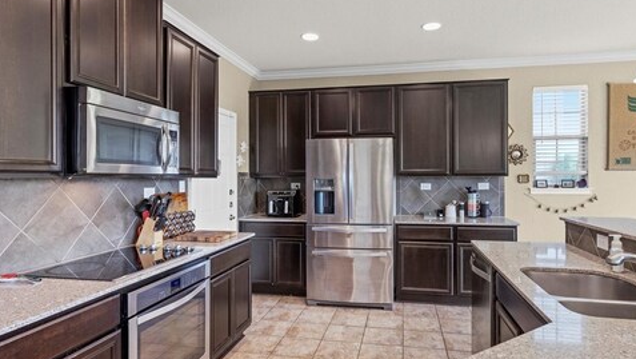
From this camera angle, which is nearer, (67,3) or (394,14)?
(67,3)

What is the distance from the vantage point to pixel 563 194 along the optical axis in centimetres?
415

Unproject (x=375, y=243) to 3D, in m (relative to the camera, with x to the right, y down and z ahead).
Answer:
(0.60, 0.66, 3.87)

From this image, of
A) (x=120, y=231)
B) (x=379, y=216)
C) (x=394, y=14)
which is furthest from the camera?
(x=379, y=216)

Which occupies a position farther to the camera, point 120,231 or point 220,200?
point 220,200

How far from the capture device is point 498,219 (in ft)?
13.4

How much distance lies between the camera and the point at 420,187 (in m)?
4.49

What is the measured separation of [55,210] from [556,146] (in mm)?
4709

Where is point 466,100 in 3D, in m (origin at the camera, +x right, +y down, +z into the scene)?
(1.62, -0.86, 4.05)

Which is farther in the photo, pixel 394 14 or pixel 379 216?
pixel 379 216

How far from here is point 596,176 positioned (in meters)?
4.09

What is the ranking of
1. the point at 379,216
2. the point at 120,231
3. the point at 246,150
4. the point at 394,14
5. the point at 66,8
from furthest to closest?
the point at 246,150 > the point at 379,216 > the point at 394,14 > the point at 120,231 > the point at 66,8

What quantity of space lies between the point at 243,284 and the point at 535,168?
348 cm

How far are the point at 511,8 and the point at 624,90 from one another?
2.11 meters

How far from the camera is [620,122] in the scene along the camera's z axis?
158 inches

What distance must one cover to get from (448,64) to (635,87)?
1.98 meters

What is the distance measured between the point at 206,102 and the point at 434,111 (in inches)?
96.7

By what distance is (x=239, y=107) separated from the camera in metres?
4.44

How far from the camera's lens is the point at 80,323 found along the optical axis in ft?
5.05

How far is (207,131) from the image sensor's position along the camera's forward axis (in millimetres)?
2981

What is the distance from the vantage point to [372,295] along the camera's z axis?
386 centimetres

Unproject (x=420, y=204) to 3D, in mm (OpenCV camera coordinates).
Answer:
(1245, 304, 4500)

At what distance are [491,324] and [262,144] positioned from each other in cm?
323
